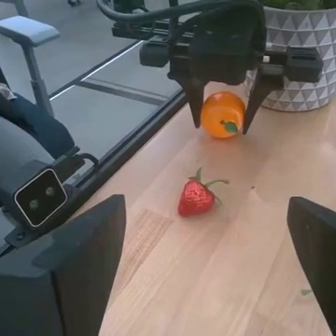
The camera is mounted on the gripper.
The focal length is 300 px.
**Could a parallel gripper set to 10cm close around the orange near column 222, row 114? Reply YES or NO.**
YES

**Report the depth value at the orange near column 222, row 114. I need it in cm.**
34.4cm

